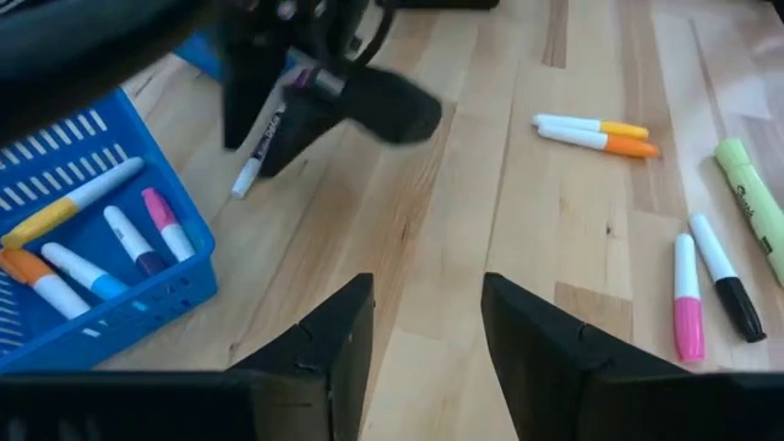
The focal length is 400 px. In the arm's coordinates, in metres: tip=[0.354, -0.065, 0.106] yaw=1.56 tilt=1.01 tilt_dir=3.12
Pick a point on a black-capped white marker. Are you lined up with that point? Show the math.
Black-capped white marker: at (736, 301)
Spot straight below the gripper: (411, 401)
Error right in the picture ≈ 0.189 m
Error up in the picture ≈ 0.053 m
Picture right, in the arm's axes = (cos(yaw), sin(yaw)) = (cos(1.56), sin(1.56)) = (0.011, 1.000)
Picture up, in the arm's axes = (-sin(yaw), cos(yaw)) = (-1.000, 0.011)
Move = error right × picture right + error up × picture up = 0.189 × (0.011, 1.000) + 0.053 × (-1.000, 0.011) = (-0.051, 0.190) m
Goal = tip + move = (0.354, -0.065) + (-0.051, 0.190) = (0.303, 0.125) m
Distance to move = √((-0.051)² + 0.190²) = 0.197 m
Lined up (within 0.02 m)? 0.197 ≥ 0.02, so no
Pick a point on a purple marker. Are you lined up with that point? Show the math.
Purple marker: at (145, 257)
Spot straight below the gripper: (411, 401)
Error right in the picture ≈ -0.151 m
Error up in the picture ≈ 0.070 m
Picture right, in the arm's axes = (cos(yaw), sin(yaw)) = (cos(1.56), sin(1.56)) = (0.011, 1.000)
Picture up, in the arm's axes = (-sin(yaw), cos(yaw)) = (-1.000, 0.011)
Move = error right × picture right + error up × picture up = -0.151 × (0.011, 1.000) + 0.070 × (-1.000, 0.011) = (-0.072, -0.150) m
Goal = tip + move = (0.354, -0.065) + (-0.072, -0.150) = (0.282, -0.215) m
Distance to move = √((-0.072)² + (-0.150)²) = 0.166 m
Lined up (within 0.02 m)? 0.166 ≥ 0.02, so no
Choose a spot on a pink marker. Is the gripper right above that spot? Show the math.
Pink marker: at (690, 341)
Spot straight below the gripper: (411, 401)
Error right in the picture ≈ 0.153 m
Error up in the picture ≈ 0.030 m
Picture right, in the arm's axes = (cos(yaw), sin(yaw)) = (cos(1.56), sin(1.56)) = (0.011, 1.000)
Picture up, in the arm's axes = (-sin(yaw), cos(yaw)) = (-1.000, 0.011)
Move = error right × picture right + error up × picture up = 0.153 × (0.011, 1.000) + 0.030 × (-1.000, 0.011) = (-0.028, 0.153) m
Goal = tip + move = (0.354, -0.065) + (-0.028, 0.153) = (0.326, 0.088) m
Distance to move = √((-0.028)² + 0.153²) = 0.156 m
Lined up (within 0.02 m)? 0.156 ≥ 0.02, so no
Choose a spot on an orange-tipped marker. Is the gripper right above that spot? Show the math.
Orange-tipped marker: at (616, 145)
Spot straight below the gripper: (411, 401)
Error right in the picture ≈ 0.159 m
Error up in the picture ≈ 0.180 m
Picture right, in the arm's axes = (cos(yaw), sin(yaw)) = (cos(1.56), sin(1.56)) = (0.011, 1.000)
Picture up, in the arm's axes = (-sin(yaw), cos(yaw)) = (-1.000, 0.011)
Move = error right × picture right + error up × picture up = 0.159 × (0.011, 1.000) + 0.180 × (-1.000, 0.011) = (-0.178, 0.161) m
Goal = tip + move = (0.354, -0.065) + (-0.178, 0.161) = (0.176, 0.096) m
Distance to move = √((-0.178)² + 0.161²) = 0.240 m
Lined up (within 0.02 m)? 0.240 ≥ 0.02, so no
